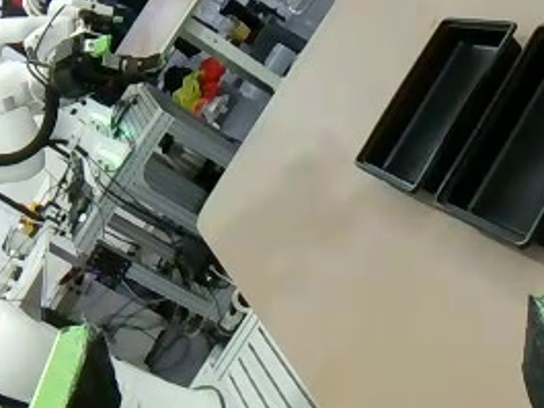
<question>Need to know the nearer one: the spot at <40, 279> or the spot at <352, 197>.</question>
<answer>spot at <352, 197></answer>
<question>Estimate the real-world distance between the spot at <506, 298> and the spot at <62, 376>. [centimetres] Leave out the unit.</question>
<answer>46.6</answer>
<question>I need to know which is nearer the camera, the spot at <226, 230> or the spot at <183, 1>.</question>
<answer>spot at <226, 230></answer>
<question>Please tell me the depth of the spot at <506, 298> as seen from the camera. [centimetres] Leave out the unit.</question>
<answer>53.9</answer>
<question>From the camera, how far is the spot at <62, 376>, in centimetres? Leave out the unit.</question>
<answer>12.6</answer>
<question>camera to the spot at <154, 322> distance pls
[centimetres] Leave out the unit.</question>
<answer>349.1</answer>
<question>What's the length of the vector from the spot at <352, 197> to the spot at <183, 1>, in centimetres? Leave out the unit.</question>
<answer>193.7</answer>
